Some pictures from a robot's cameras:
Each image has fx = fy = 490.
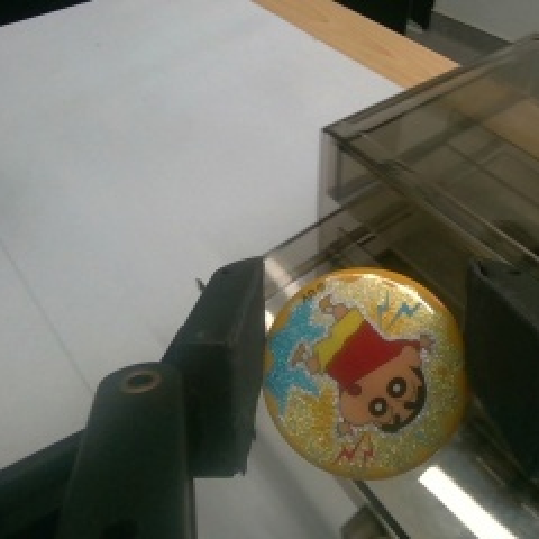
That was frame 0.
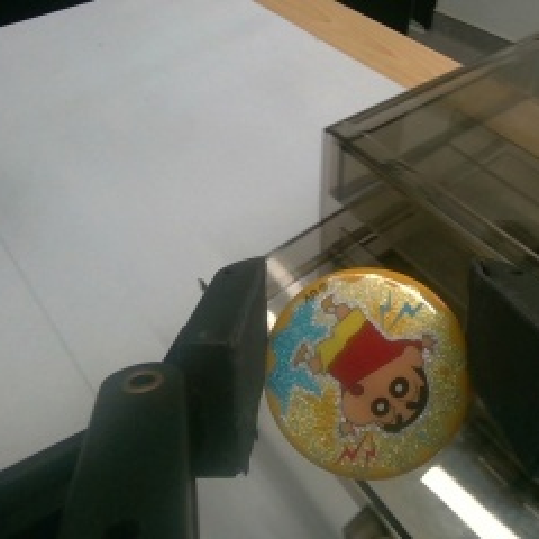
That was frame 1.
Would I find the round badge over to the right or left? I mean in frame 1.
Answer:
right
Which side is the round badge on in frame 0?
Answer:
right
